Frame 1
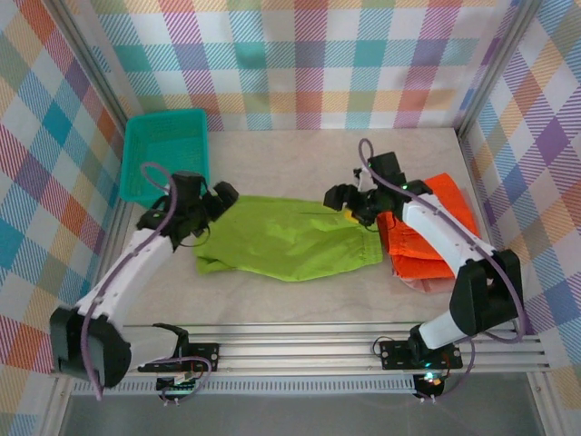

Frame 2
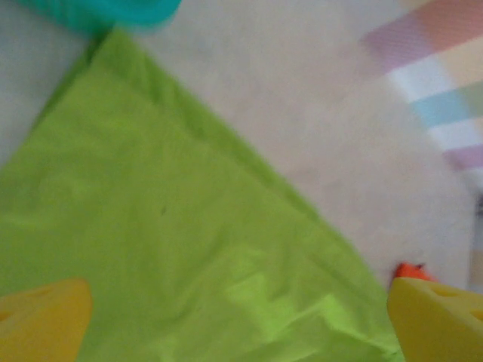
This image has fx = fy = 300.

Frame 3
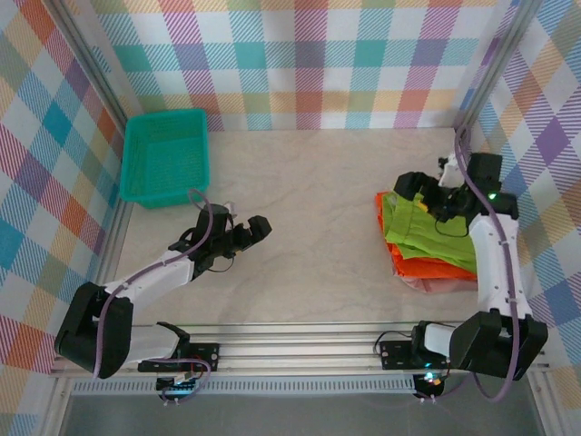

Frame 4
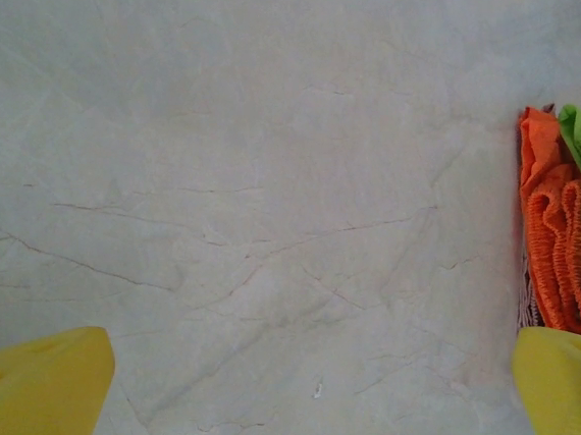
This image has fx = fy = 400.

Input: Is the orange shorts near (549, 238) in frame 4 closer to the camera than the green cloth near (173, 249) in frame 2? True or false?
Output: False
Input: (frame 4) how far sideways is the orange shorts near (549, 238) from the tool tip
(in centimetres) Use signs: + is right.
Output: 23.6
